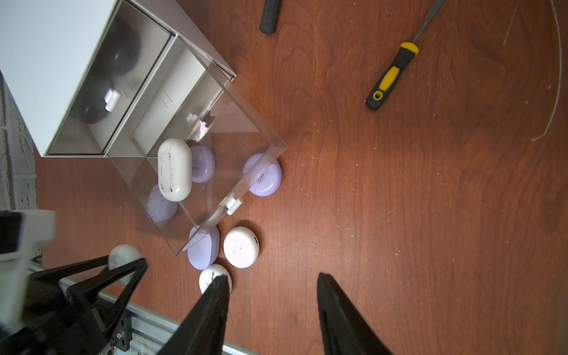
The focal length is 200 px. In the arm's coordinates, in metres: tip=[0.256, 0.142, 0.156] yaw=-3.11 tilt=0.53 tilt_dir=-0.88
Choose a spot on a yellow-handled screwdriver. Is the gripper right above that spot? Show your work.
Yellow-handled screwdriver: pixel (391, 77)
Where the gripper would land: (319, 214)
Offset right in the image ≈ 0.067 m
Offset up in the image ≈ 0.132 m
Image right, in the arm's axes = (cos(yaw), sin(yaw)) = (cos(-3.11), sin(-3.11)) = (-1.000, -0.032)
Image up, in the arm's axes = (-sin(yaw), cos(yaw)) = (0.032, -1.000)
Move = offset right * image right + offset up * image up = 0.067 * (-1.000, -0.032) + 0.132 * (0.032, -1.000) = (-0.063, -0.134) m
Goal = tip + move = (0.256, 0.142) + (-0.063, -0.134) = (0.193, 0.008) m
Distance to move = sqrt((-0.063)^2 + (-0.134)^2) = 0.148 m
Lined up (within 0.02 m)? 0.148 >= 0.02, so no
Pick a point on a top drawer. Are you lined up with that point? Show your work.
Top drawer: pixel (92, 104)
Where the gripper would land: (319, 214)
Offset right in the image ≈ -0.179 m
Offset up in the image ≈ 0.103 m
Image right, in the arm's axes = (cos(yaw), sin(yaw)) = (cos(-3.11), sin(-3.11)) = (-1.000, -0.032)
Image up, in the arm's axes = (-sin(yaw), cos(yaw)) = (0.032, -1.000)
Move = offset right * image right + offset up * image up = -0.179 * (-1.000, -0.032) + 0.103 * (0.032, -1.000) = (0.182, -0.097) m
Goal = tip + move = (0.256, 0.142) + (0.182, -0.097) = (0.438, 0.045) m
Distance to move = sqrt(0.182^2 + (-0.097)^2) = 0.206 m
Lined up (within 0.02 m)? 0.206 >= 0.02, so no
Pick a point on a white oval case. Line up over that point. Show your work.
White oval case: pixel (175, 169)
Where the gripper would land: (319, 214)
Offset right in the image ≈ -0.145 m
Offset up in the image ≈ 0.050 m
Image right, in the arm's axes = (cos(yaw), sin(yaw)) = (cos(-3.11), sin(-3.11)) = (-1.000, -0.032)
Image up, in the arm's axes = (-sin(yaw), cos(yaw)) = (0.032, -1.000)
Move = offset right * image right + offset up * image up = -0.145 * (-1.000, -0.032) + 0.050 * (0.032, -1.000) = (0.147, -0.045) m
Goal = tip + move = (0.256, 0.142) + (0.147, -0.045) = (0.403, 0.097) m
Distance to move = sqrt(0.147^2 + (-0.045)^2) = 0.154 m
Already lined up (within 0.02 m)? 0.154 >= 0.02, so no
